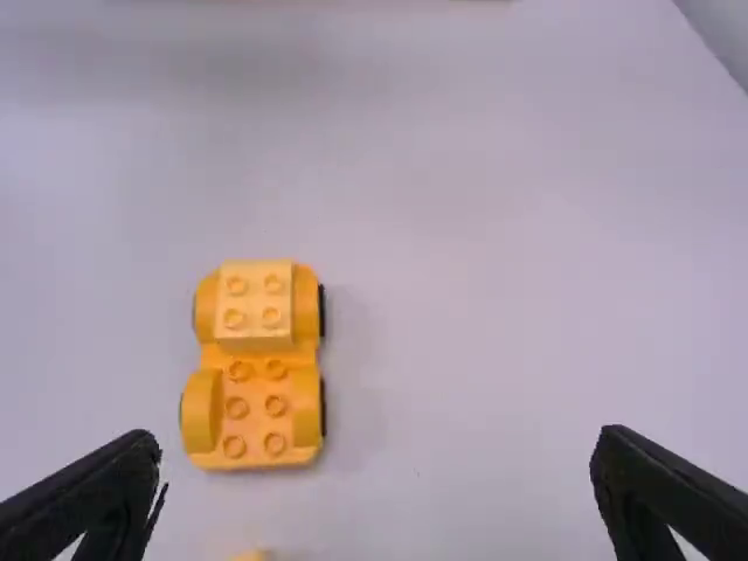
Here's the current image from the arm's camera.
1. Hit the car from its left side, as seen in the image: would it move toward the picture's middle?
Yes.
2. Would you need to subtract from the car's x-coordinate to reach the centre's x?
No.
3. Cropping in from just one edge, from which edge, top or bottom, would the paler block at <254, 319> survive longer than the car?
Bottom.
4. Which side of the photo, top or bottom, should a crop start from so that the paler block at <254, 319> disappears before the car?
Top.
